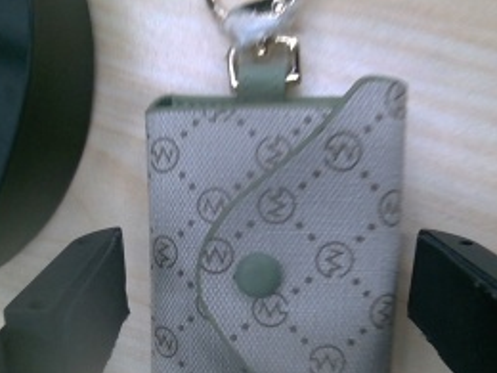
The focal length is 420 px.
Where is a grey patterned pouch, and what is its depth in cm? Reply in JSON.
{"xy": [274, 175], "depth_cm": 9.1}
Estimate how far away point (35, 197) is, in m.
0.114
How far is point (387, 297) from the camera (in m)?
0.096
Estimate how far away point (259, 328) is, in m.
0.096
